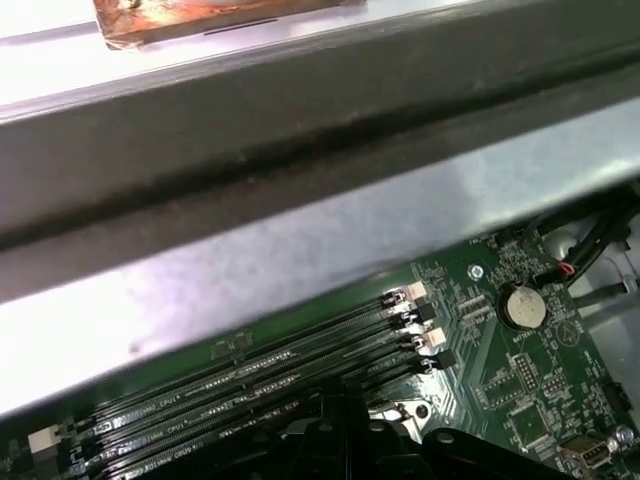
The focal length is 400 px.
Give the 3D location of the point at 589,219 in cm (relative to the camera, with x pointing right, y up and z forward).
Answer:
(15.7, 1.4, 22.7)

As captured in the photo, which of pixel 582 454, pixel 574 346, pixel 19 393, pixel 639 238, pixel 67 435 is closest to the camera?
pixel 19 393

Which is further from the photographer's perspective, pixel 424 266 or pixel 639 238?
pixel 639 238

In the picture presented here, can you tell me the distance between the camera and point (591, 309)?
0.215 m

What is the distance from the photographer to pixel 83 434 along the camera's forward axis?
0.146 meters

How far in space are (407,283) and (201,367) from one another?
97mm

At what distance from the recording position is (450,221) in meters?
0.031

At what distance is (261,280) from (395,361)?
6.25 inches

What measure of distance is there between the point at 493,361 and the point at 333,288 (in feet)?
0.595

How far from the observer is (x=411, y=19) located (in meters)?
0.250

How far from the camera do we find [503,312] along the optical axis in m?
0.187

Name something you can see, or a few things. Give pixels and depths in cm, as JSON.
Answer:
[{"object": "case wall", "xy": [300, 250], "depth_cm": 2.8}, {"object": "coin battery", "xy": [521, 307], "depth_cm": 18.5}]

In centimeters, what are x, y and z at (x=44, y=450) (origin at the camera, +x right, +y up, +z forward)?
(-9.4, -7.1, 13.5)

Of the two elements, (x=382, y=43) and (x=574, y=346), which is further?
(x=574, y=346)

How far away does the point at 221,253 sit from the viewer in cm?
2.7

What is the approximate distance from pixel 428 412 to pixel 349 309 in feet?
0.185

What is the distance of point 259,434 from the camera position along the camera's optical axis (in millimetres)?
105

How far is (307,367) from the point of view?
0.552 ft
